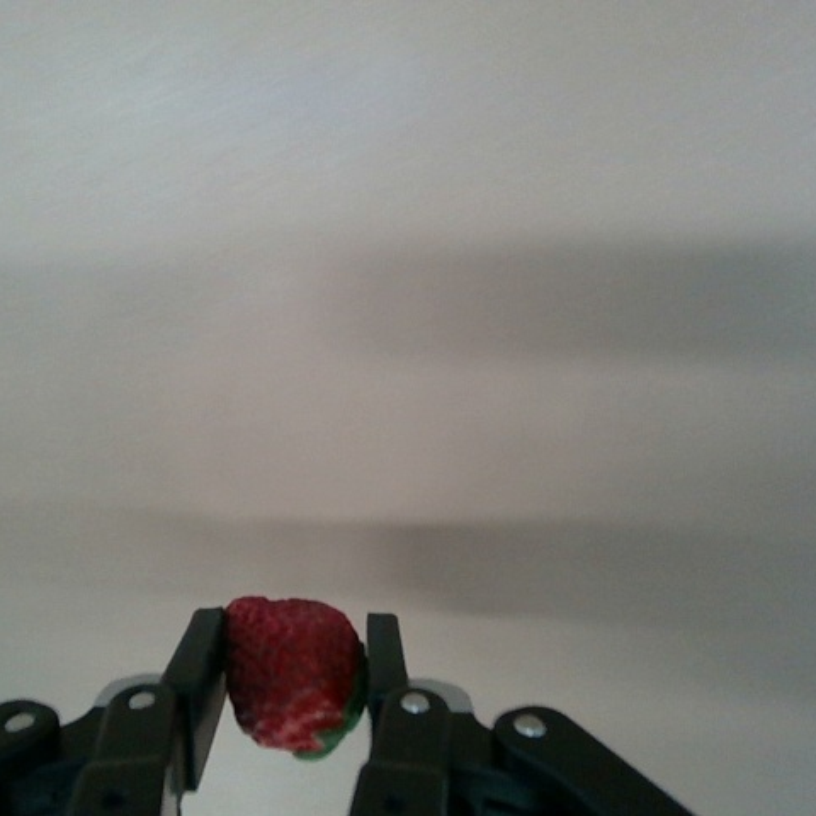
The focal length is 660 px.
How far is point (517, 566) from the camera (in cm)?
21.4
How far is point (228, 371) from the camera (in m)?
0.208
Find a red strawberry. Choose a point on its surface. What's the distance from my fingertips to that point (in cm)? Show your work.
Where the fingertips would meet: pixel (299, 650), depth ~ 16.4 cm
Red strawberry: pixel (294, 653), depth ~ 13.8 cm
Forward = object depth - fingertip depth = 13.8 - 16.4 = -2.6 cm
Right of the fingertips ~ 0.1 cm
Down from the fingertips ~ -0.9 cm
Total distance = sqrt(forward**2 + right**2 + down**2) = sqrt((-2.6)**2 + 0.1**2 + (-0.9)**2) = 2.8 cm
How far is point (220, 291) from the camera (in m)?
0.200
